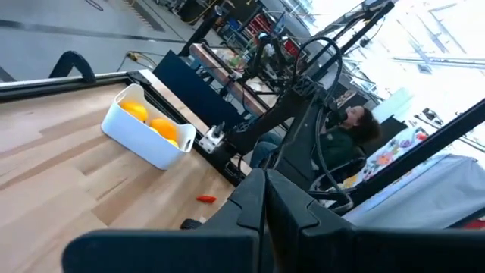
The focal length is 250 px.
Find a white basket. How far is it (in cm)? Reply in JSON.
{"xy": [126, 130], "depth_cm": 52.4}
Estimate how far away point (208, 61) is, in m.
1.704
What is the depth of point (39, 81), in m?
0.484
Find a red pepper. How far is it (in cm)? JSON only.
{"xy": [204, 198], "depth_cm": 61.5}
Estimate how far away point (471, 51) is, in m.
3.318
